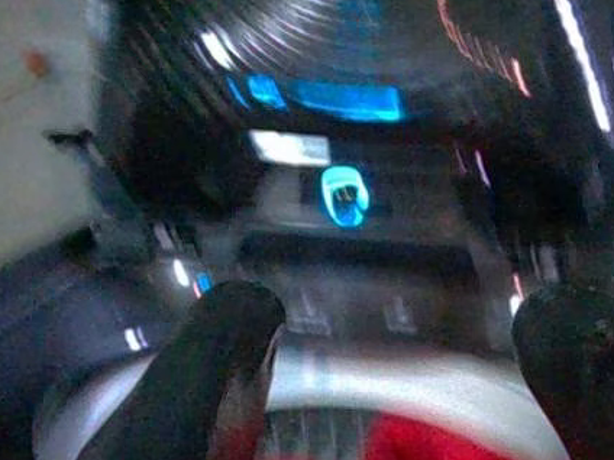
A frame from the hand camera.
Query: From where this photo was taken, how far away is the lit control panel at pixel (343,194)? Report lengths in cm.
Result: 51.7 cm
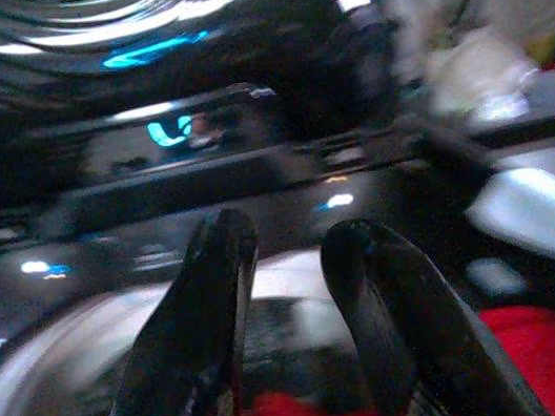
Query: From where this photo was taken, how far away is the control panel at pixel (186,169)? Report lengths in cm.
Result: 41.5 cm
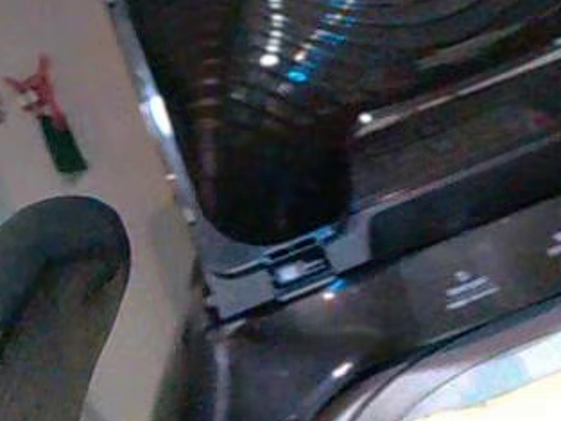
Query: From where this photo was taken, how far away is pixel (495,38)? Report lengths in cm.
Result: 58.3 cm
